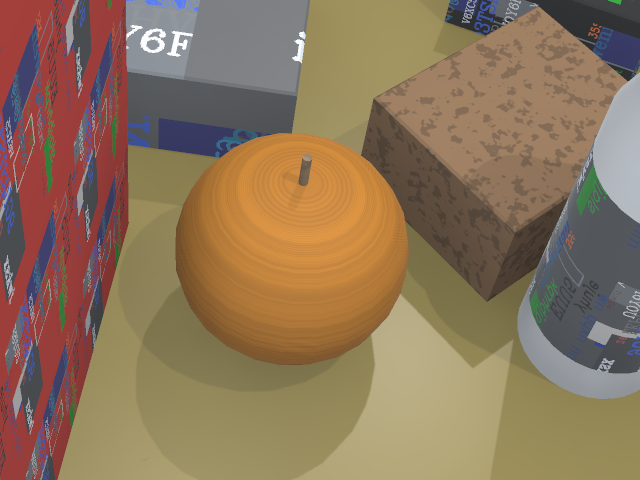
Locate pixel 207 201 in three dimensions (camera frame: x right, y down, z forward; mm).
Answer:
(-30, -10, 329)

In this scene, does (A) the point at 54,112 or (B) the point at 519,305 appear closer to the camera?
(A) the point at 54,112

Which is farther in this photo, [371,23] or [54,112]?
[371,23]

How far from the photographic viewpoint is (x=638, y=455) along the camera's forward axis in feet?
1.170

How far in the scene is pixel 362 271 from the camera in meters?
0.323

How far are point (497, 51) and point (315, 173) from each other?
0.097 meters

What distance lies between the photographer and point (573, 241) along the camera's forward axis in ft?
1.081

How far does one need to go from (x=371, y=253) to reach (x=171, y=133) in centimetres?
9.9

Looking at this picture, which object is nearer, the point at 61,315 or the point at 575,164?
the point at 61,315

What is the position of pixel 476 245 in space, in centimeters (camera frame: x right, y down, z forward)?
(4.6, 0.2, 37.0)

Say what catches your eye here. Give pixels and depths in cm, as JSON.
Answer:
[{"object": "box", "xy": [492, 145], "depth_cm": 36.9}]

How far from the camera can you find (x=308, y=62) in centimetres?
43.2

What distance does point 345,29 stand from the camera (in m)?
0.444

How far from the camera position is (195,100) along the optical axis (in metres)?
0.381

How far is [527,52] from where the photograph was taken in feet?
1.292

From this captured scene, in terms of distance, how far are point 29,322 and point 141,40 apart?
144mm

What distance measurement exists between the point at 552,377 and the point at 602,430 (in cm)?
2.1

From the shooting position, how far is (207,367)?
0.357 m
